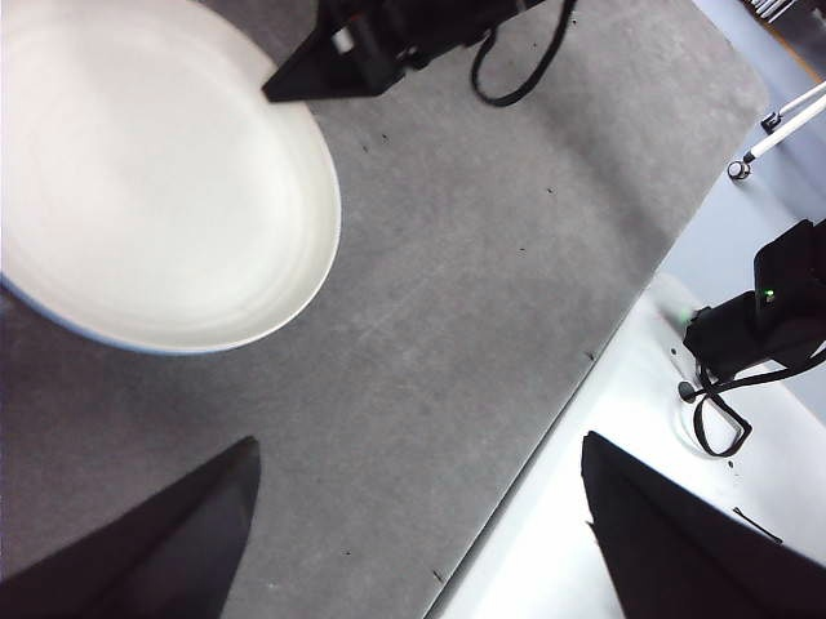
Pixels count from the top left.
how far to the white plate @ column 142, row 181 from the fingertips
Measure in cm.
Answer:
I'd put it at 25.3 centimeters.
